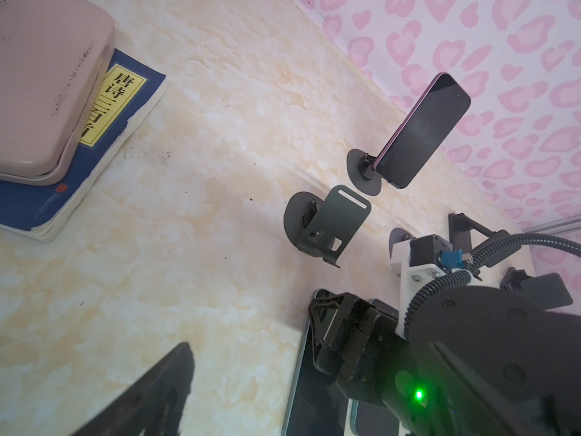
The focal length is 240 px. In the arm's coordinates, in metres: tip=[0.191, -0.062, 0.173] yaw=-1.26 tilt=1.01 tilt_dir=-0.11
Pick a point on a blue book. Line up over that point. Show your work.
Blue book: at (27, 209)
Going straight down, the gripper lands at: (203, 346)
Offset right in the image ~ -0.138 m
Offset up in the image ~ 0.086 m
Image right, in the arm's axes = (cos(yaw), sin(yaw)) = (cos(-1.26), sin(-1.26)) = (0.306, -0.952)
Image up, in the arm's axes = (-sin(yaw), cos(yaw)) = (0.952, 0.306)
Move = offset right * image right + offset up * image up = -0.138 * (0.306, -0.952) + 0.086 * (0.952, 0.306) = (0.040, 0.158) m
Goal = tip + move = (0.191, -0.062) + (0.040, 0.158) = (0.231, 0.096) m
Length of the move = sqrt(0.040**2 + 0.158**2) = 0.163 m
Already lined up (within 0.02 m)? 0.163 >= 0.02, so no
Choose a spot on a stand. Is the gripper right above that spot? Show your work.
Stand: at (320, 224)
Going straight down, the gripper lands at: (203, 346)
Offset right in the image ~ 0.094 m
Offset up in the image ~ 0.113 m
Image right, in the arm's axes = (cos(yaw), sin(yaw)) = (cos(-1.26), sin(-1.26)) = (0.306, -0.952)
Image up, in the arm's axes = (-sin(yaw), cos(yaw)) = (0.952, 0.306)
Move = offset right * image right + offset up * image up = 0.094 * (0.306, -0.952) + 0.113 * (0.952, 0.306) = (0.136, -0.055) m
Goal = tip + move = (0.191, -0.062) + (0.136, -0.055) = (0.327, -0.117) m
Length of the move = sqrt(0.136**2 + (-0.055)**2) = 0.147 m
Lined up (within 0.02 m)? 0.147 >= 0.02, so no
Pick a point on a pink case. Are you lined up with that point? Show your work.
Pink case: at (39, 44)
Going straight down, the gripper lands at: (203, 346)
Offset right in the image ~ -0.162 m
Offset up in the image ~ 0.201 m
Image right, in the arm's axes = (cos(yaw), sin(yaw)) = (cos(-1.26), sin(-1.26)) = (0.306, -0.952)
Image up, in the arm's axes = (-sin(yaw), cos(yaw)) = (0.952, 0.306)
Move = offset right * image right + offset up * image up = -0.162 * (0.306, -0.952) + 0.201 * (0.952, 0.306) = (0.142, 0.216) m
Goal = tip + move = (0.191, -0.062) + (0.142, 0.216) = (0.333, 0.154) m
Length of the move = sqrt(0.142**2 + 0.216**2) = 0.258 m
Lined up (within 0.02 m)? 0.258 >= 0.02, so no
